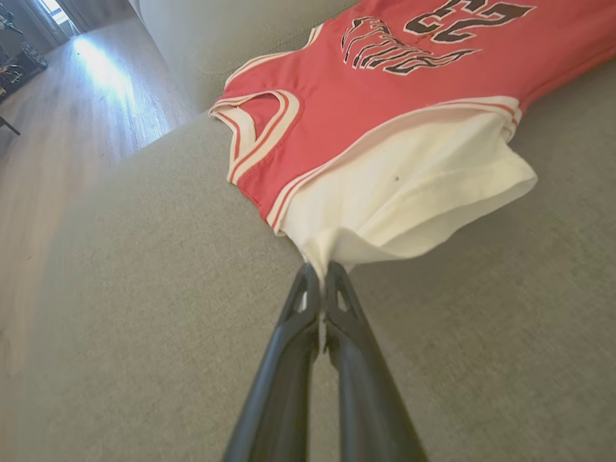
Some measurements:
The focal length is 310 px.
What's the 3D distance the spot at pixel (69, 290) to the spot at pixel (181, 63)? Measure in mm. roughly 521 millimeters
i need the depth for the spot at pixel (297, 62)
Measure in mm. roughly 339 millimeters
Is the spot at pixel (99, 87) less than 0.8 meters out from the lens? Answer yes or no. no
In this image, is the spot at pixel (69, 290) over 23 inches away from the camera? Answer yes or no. no
